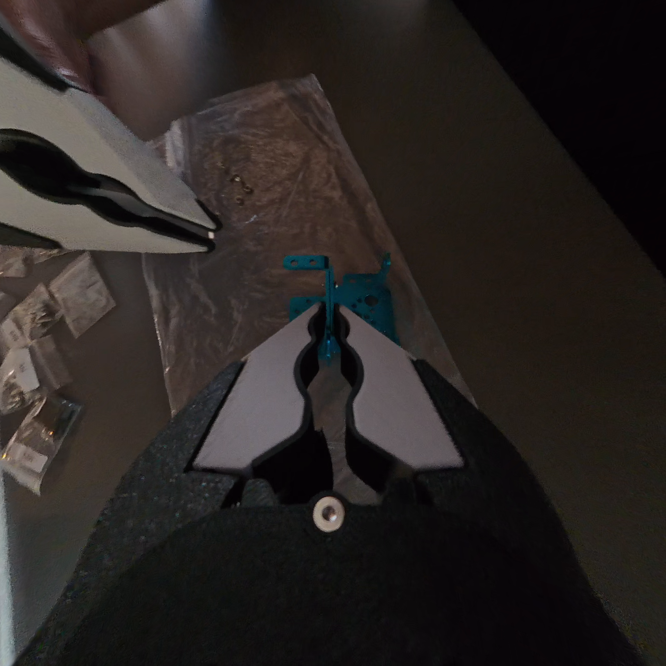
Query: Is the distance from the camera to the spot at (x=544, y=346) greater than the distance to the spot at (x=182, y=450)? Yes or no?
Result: yes
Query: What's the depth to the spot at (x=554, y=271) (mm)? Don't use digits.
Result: one hundred sixty-one millimetres
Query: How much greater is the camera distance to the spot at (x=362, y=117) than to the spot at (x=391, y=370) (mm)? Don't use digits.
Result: one hundred sixteen millimetres
